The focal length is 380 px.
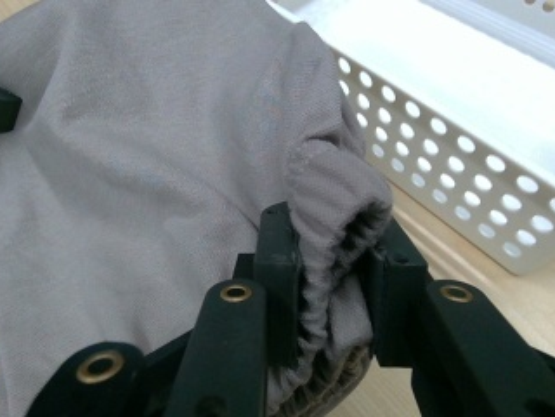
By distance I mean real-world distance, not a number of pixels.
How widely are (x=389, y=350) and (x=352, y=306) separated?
1.2cm

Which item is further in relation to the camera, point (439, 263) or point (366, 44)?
point (366, 44)

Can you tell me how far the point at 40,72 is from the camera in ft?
0.572

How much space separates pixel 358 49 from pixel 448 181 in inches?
6.37

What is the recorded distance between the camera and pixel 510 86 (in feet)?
0.889

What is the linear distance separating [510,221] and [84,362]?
183 mm

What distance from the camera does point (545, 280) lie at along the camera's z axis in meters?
0.200

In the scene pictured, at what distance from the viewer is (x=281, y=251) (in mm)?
79

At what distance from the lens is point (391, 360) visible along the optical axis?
0.079 meters

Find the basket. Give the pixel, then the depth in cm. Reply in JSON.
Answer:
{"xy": [529, 112], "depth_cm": 25.8}

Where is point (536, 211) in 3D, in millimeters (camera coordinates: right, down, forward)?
(112, 1, 158)

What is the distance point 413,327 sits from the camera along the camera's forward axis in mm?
76

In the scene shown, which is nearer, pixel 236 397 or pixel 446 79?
pixel 236 397

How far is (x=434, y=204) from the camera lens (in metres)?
0.216

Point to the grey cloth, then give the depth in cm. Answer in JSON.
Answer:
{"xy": [330, 209], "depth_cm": 8.1}

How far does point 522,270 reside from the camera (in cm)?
19.3

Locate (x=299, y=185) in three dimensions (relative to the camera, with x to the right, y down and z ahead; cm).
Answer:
(0.5, -0.5, 8.8)

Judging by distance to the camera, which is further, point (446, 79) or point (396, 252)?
point (446, 79)

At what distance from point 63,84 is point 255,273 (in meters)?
0.146
